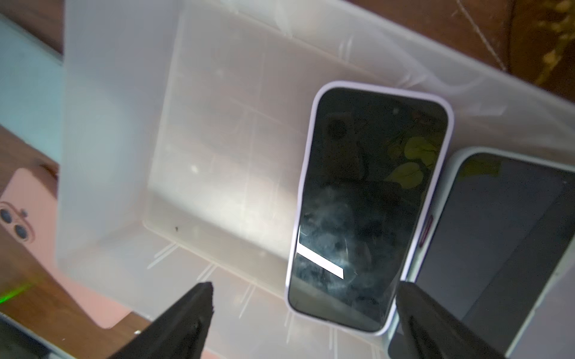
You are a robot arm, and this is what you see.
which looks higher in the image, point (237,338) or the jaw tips the jaw tips
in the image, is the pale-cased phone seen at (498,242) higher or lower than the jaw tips higher
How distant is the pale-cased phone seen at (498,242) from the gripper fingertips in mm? approximately 127 mm
